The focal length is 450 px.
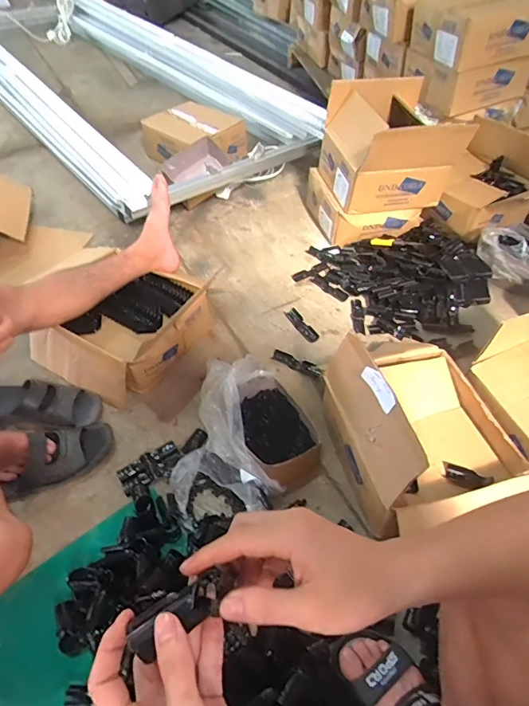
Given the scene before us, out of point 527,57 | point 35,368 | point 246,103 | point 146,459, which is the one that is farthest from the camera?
point 246,103

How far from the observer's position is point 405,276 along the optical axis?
4.097ft

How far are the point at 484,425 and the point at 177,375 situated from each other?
0.692m

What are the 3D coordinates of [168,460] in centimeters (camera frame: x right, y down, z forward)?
(-20.0, 22.3, 92.9)

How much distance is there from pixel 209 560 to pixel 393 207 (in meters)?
1.245

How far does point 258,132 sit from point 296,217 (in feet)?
1.613

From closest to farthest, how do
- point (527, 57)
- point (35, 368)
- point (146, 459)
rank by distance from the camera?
point (146, 459) → point (35, 368) → point (527, 57)

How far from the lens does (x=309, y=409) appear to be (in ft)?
3.435

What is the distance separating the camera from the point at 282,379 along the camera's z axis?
3.599ft

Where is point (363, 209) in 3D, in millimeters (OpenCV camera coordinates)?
(294, -427, 1323)

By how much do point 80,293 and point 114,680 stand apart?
839 millimetres

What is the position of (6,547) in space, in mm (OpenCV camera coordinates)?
(-318, 240, 550)

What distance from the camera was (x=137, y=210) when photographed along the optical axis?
51.41 inches

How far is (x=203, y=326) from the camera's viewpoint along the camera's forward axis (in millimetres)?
1158

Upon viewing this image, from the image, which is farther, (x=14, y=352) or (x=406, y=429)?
(x=14, y=352)

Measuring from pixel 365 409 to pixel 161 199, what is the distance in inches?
29.53

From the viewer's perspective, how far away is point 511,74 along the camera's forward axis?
1.462 m

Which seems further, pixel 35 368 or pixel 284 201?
pixel 284 201

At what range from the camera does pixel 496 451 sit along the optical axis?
0.859m

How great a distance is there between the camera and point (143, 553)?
764mm

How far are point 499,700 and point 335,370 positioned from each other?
564mm

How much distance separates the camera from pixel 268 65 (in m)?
2.428

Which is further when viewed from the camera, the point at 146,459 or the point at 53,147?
the point at 53,147
